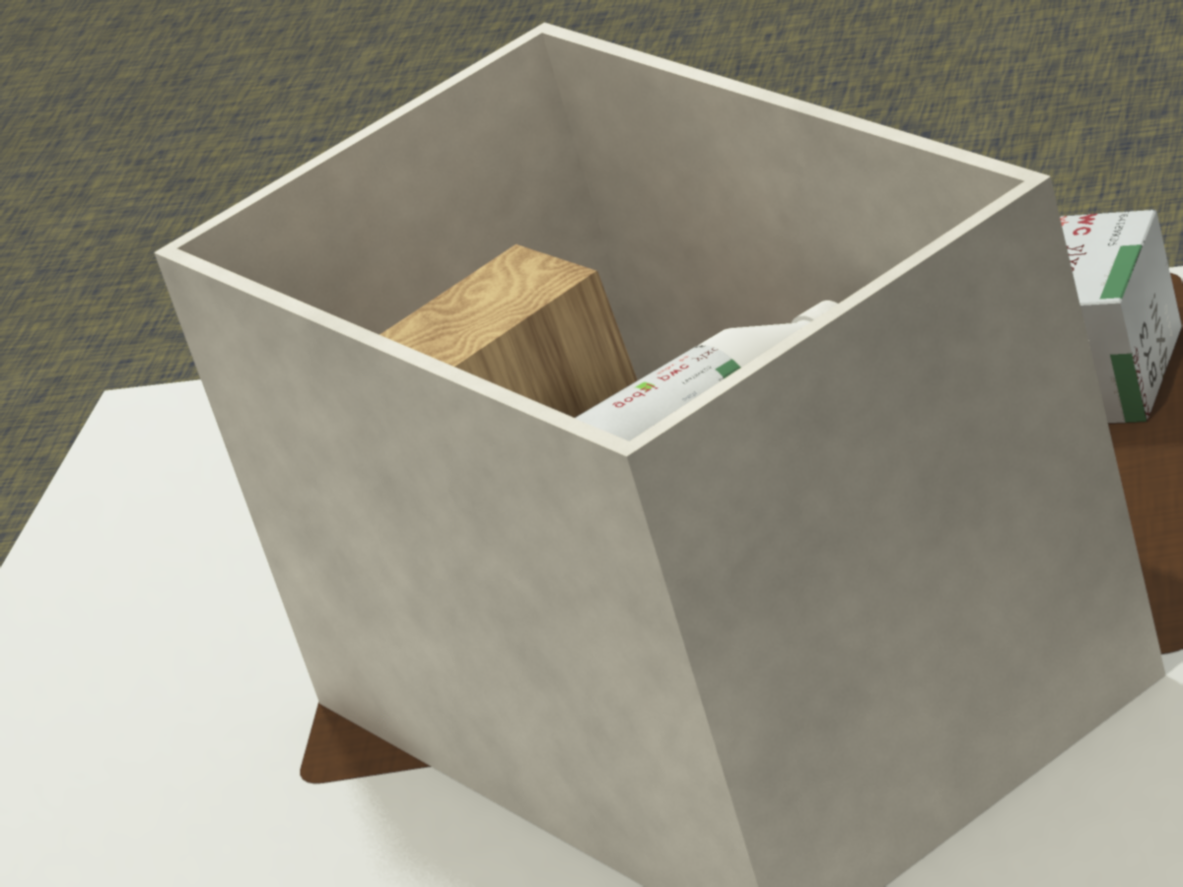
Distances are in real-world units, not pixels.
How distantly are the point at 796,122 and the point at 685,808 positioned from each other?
0.883ft

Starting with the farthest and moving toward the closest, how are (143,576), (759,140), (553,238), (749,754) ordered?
(143,576), (553,238), (759,140), (749,754)

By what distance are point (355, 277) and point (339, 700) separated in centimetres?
17.6

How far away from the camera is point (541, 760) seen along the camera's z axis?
148.7 cm

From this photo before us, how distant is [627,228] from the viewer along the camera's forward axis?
163.5 cm

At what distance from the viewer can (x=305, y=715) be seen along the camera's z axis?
163.3 cm

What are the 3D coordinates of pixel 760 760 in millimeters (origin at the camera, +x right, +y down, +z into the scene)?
(59, 111, 1378)

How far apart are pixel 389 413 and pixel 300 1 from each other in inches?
97.05

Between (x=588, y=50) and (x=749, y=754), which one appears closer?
(x=749, y=754)

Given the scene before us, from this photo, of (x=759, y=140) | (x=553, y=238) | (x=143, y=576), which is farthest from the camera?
(x=143, y=576)

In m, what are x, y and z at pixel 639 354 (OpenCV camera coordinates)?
(0.020, -0.038, 1.684)

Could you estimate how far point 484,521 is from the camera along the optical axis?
141.7cm

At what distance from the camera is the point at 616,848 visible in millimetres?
1474

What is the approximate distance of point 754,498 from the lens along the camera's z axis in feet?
4.407

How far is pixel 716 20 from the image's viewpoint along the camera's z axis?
3.563 m

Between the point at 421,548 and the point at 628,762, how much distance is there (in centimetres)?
11.8

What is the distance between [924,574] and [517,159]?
0.307 meters

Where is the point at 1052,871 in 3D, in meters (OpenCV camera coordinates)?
(0.166, 0.154, 1.416)

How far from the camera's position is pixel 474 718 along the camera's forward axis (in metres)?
1.517

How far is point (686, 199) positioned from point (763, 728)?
0.950ft

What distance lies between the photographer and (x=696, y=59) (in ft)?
11.494

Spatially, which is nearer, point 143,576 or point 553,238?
point 553,238
